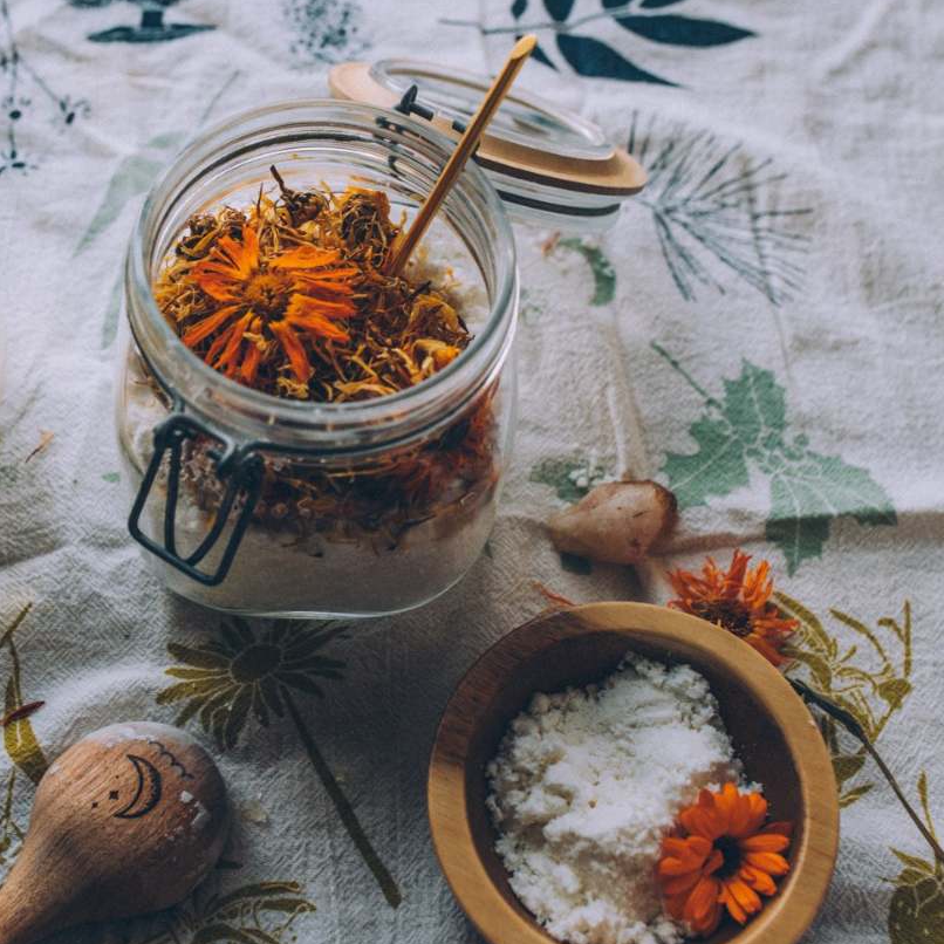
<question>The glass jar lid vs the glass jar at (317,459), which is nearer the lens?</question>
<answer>the glass jar</answer>
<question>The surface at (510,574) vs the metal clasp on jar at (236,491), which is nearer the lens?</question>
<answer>the metal clasp on jar at (236,491)</answer>
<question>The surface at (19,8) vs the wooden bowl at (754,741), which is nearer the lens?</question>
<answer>the wooden bowl at (754,741)</answer>
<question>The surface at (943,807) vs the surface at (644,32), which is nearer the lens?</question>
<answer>the surface at (943,807)</answer>
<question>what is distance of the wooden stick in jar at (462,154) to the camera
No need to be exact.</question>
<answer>17 in</answer>
